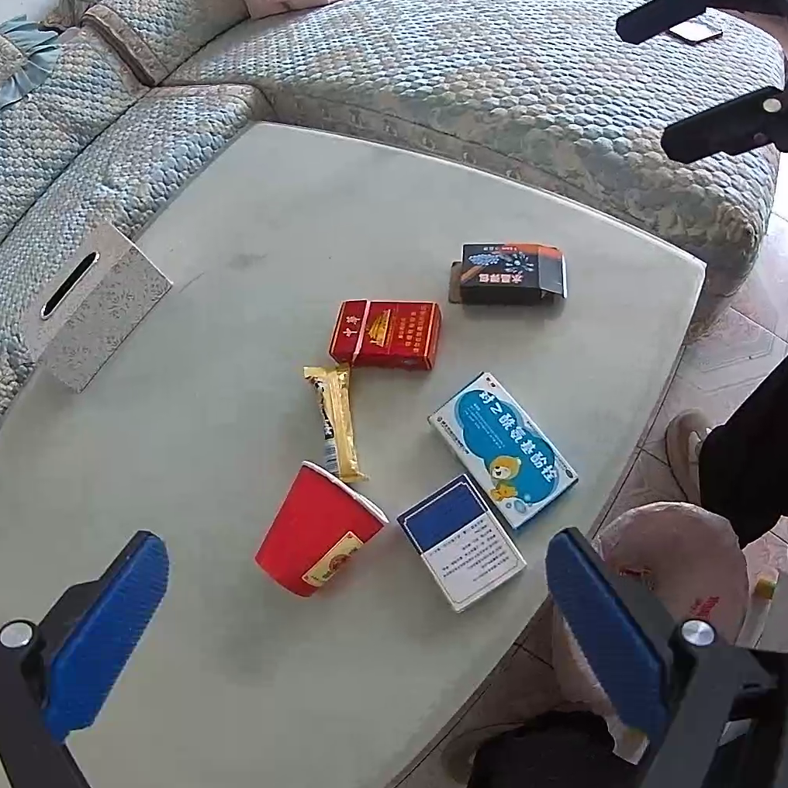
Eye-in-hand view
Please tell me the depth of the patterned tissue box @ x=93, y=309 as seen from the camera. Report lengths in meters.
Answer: 0.492 meters
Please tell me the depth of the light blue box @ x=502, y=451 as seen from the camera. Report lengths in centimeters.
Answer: 33.8 centimeters
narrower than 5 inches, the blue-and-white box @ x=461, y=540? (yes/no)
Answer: Yes
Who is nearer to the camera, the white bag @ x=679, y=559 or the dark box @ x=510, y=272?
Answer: The dark box
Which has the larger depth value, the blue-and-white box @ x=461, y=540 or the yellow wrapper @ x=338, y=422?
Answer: The yellow wrapper
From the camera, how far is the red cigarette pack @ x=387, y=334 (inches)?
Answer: 16.0 inches
